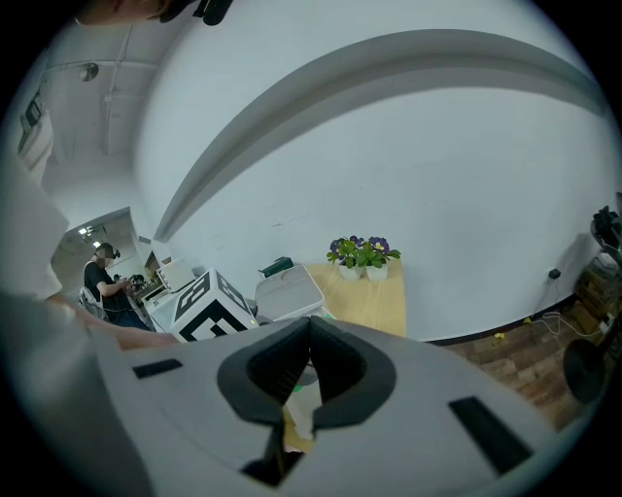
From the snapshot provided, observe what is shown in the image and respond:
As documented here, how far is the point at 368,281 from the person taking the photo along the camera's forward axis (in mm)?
463

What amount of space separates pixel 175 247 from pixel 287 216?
1.914 m

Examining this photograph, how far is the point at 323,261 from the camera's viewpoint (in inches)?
28.37

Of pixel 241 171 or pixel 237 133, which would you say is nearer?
pixel 237 133

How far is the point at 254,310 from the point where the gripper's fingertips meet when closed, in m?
0.102

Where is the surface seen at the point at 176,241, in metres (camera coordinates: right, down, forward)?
(-1.697, -0.066, 1.455)

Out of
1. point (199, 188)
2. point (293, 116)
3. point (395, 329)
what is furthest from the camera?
point (199, 188)

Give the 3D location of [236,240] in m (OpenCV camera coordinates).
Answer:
(-0.505, -0.042, 0.923)

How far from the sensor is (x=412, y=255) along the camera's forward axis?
539 mm

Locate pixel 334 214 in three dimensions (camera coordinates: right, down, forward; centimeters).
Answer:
(9.6, -13.7, 60.4)

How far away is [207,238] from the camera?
107.9 cm

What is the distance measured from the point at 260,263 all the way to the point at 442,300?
1.040 meters

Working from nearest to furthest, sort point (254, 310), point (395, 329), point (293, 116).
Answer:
point (254, 310), point (395, 329), point (293, 116)

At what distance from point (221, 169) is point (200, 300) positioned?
3.047ft

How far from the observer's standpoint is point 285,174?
613mm

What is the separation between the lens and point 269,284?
0.489 metres

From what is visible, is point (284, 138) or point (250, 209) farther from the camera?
point (250, 209)

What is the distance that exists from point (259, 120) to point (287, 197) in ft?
1.238

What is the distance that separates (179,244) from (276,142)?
1755mm

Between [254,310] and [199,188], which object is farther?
[199,188]

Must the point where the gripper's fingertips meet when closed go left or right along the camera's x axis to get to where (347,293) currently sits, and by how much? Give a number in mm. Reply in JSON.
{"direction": "right", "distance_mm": 121}

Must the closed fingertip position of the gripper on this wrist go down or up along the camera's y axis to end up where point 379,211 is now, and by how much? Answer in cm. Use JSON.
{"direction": "up", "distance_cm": 19.0}

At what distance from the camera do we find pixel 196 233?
44.55 inches

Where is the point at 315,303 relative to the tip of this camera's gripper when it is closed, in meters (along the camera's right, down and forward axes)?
(0.015, 0.082, 0.228)

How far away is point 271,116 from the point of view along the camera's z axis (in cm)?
51.2

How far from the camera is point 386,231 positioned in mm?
548

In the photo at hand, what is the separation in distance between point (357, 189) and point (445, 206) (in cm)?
34.4
